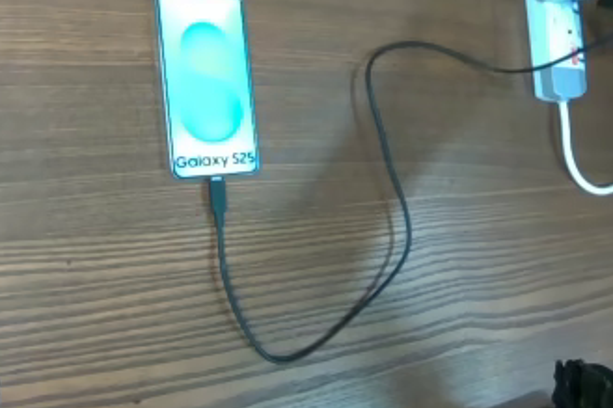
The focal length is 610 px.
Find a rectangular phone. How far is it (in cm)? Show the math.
Pixel: (200, 15)
Endpoints: (162, 85), (251, 77)
Apparent size = sqrt((251 - 162)^2 + (85 - 77)^2) = 89 px
Real size ≈ 7.2 cm
Distance = focal length * real size / apparent size = 610 * 7.2 / 89 = 49.3 cm
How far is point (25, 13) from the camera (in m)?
0.416
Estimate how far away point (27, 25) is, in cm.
41.6
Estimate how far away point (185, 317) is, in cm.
45.0
